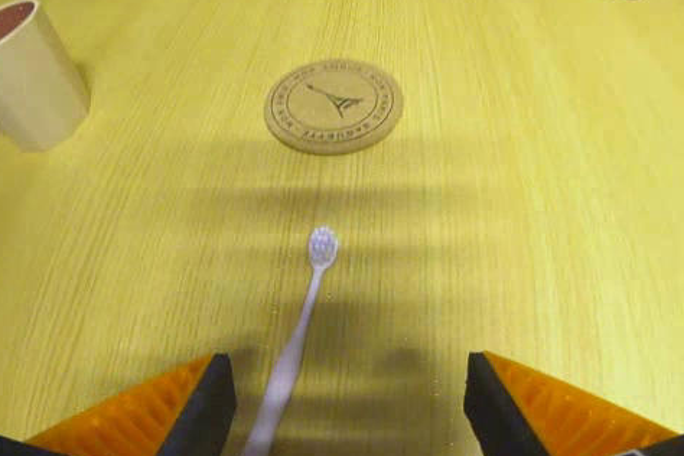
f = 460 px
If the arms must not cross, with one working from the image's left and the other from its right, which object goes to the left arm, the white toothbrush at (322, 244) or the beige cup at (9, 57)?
the beige cup
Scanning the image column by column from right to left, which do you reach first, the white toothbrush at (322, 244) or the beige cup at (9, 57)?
the white toothbrush
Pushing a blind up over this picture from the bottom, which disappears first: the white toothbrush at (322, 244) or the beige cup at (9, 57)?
the white toothbrush
